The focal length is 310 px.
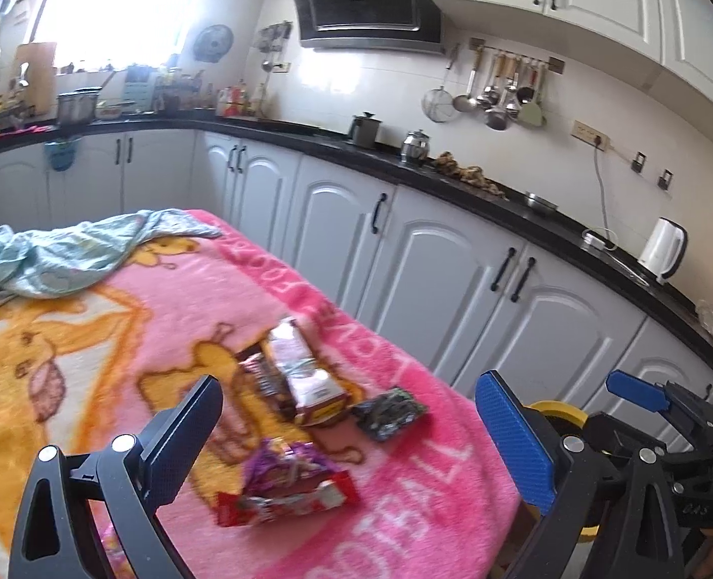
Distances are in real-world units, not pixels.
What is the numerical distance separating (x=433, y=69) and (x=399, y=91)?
212 mm

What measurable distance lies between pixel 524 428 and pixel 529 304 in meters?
0.764

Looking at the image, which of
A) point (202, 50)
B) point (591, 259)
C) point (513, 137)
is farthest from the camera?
point (202, 50)

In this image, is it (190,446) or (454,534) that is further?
(454,534)

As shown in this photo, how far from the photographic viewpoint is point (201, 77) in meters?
1.562

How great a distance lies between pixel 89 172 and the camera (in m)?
0.972

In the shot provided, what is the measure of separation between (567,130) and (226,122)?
1543mm

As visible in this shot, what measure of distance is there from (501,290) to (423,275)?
0.234 m

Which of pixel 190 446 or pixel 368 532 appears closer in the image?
pixel 190 446

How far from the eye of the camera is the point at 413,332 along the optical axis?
37.99 inches

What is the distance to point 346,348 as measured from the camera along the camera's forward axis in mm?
383

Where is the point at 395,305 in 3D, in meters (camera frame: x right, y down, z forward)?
(0.124, 0.049, 0.977)

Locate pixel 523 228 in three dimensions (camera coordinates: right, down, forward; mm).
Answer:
(411, -151, 678)

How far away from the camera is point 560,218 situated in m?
1.013

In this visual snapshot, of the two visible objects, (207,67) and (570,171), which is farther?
(207,67)

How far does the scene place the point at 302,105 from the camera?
1.629 meters

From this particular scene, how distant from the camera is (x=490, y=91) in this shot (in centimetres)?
105.0

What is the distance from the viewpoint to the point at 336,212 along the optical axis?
1.012m

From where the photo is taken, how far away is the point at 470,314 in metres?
0.835

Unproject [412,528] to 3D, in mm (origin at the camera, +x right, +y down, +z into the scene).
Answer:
(48, 195, 198)

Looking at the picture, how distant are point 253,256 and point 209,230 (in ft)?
0.450

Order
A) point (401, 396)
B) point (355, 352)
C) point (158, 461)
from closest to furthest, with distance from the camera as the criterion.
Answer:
point (158, 461) < point (401, 396) < point (355, 352)

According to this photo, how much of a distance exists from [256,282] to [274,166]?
83.5 centimetres
